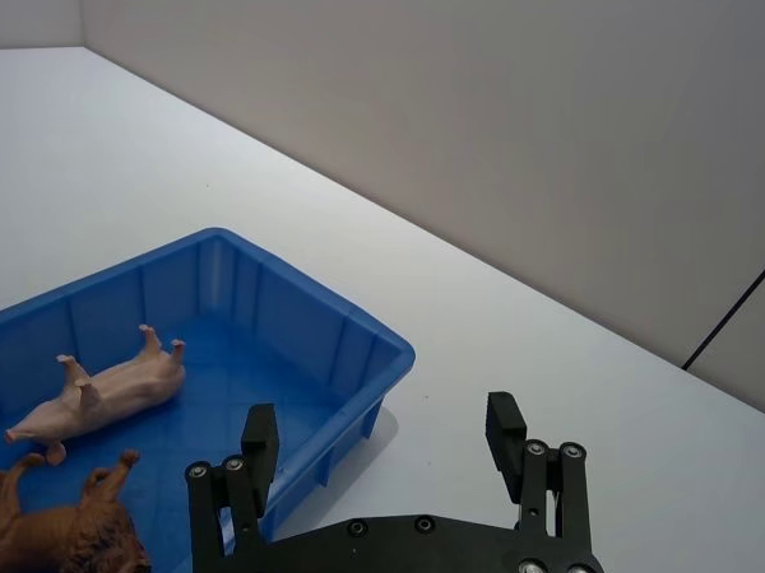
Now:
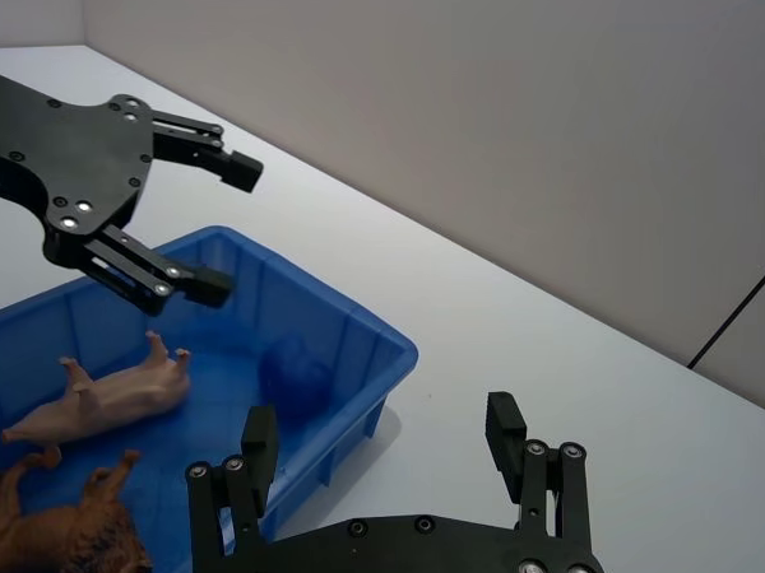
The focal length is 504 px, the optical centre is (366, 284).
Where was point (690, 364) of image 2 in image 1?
[684, 366]
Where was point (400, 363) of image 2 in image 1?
[398, 364]
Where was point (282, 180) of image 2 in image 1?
[280, 182]
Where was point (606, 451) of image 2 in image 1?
[604, 452]
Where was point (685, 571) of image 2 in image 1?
[679, 569]
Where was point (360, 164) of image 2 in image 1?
[357, 167]
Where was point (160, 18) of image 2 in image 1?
[158, 20]
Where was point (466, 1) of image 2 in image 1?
[462, 5]
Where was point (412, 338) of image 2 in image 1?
[409, 339]
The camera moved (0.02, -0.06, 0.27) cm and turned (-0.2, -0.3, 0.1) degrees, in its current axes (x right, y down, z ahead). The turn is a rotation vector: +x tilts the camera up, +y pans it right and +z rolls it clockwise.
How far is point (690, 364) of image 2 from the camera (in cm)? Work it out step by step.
Same point in image 1: (684, 366)
Lens distortion: small
Without the rotation = (684, 366) rotated by (0.2, 0.3, -0.1) degrees = (688, 364)
Parallax in x = 688 - 690 = -2 px, too small to triangulate
Depth by eye ≈ 48.0 cm
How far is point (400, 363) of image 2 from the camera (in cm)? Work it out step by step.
Same point in image 1: (398, 364)
Lens distortion: small
Without the rotation = (398, 364) rotated by (0.2, 0.3, -0.1) degrees = (401, 362)
Parallax in x = 401 - 400 = 1 px, too small to triangulate
Depth by eye ≈ 29.4 cm
